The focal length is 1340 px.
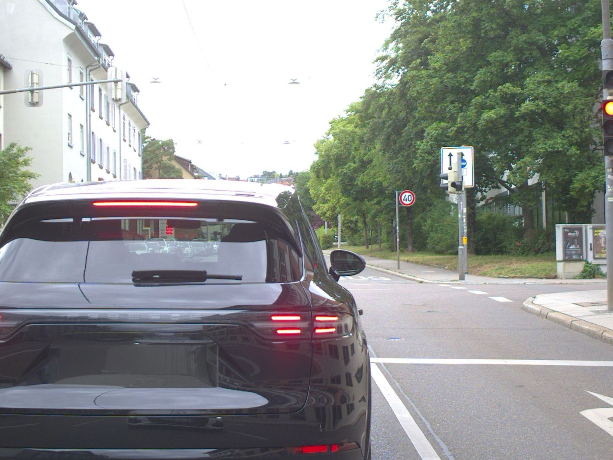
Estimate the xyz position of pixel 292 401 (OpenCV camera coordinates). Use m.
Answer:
(-0.06, 0.69, 5.41)

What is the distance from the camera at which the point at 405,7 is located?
5443cm

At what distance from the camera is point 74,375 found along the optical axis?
196 inches

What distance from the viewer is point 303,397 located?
17.6 ft

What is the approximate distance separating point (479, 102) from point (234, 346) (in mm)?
39366

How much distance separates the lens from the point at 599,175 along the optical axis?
132 feet

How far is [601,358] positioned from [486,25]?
30125mm

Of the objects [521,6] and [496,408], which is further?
[521,6]

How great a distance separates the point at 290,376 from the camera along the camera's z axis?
534 centimetres

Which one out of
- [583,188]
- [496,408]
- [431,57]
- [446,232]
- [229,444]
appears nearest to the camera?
[229,444]

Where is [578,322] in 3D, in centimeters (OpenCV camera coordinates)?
(376, 127, 1857)

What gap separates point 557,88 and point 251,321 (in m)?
36.4

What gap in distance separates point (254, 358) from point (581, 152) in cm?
3586

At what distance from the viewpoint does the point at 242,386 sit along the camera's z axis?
5.35 m

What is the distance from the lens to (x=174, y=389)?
526 cm

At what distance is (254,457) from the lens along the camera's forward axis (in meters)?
5.27

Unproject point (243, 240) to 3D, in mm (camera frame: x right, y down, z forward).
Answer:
(-256, 43, 5414)

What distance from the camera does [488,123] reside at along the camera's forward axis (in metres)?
42.6

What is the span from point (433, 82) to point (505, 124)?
2.78 metres

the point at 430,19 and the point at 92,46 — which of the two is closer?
the point at 430,19

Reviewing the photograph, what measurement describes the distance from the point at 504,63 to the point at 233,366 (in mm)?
39167

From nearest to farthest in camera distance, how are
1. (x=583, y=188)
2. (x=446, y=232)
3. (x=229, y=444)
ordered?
(x=229, y=444) < (x=583, y=188) < (x=446, y=232)

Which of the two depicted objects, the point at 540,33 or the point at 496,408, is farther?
the point at 540,33
